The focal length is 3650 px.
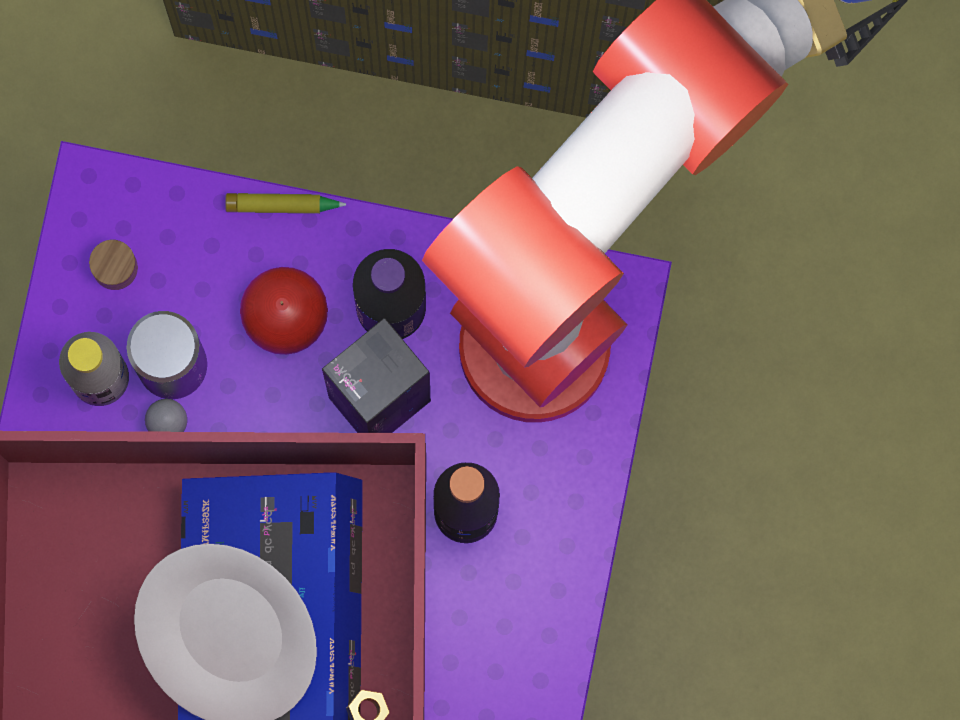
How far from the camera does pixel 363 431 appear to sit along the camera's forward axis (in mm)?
3346

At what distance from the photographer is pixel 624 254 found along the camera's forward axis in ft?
11.346

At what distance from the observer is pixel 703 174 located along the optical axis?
425.6 centimetres

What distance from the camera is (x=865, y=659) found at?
417.5 centimetres

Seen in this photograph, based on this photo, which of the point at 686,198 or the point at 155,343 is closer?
the point at 155,343

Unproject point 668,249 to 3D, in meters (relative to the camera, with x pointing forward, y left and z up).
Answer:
(4.242, -0.219, 0.128)

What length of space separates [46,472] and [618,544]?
96.2 cm

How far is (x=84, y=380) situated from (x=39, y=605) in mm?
231

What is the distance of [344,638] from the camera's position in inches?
130.19

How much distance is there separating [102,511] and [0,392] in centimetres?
82.7

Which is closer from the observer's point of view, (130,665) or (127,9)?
(130,665)

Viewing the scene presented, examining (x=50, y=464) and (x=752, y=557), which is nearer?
(x=50, y=464)

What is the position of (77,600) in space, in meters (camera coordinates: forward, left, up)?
(3.403, 0.375, -0.224)

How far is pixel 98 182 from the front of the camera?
3.464 meters

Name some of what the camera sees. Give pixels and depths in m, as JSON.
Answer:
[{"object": "bottle", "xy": [466, 502], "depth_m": 3.205}]

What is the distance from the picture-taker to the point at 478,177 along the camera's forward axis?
13.954 ft

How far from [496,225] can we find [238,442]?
0.520 m

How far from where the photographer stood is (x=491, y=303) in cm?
284.2
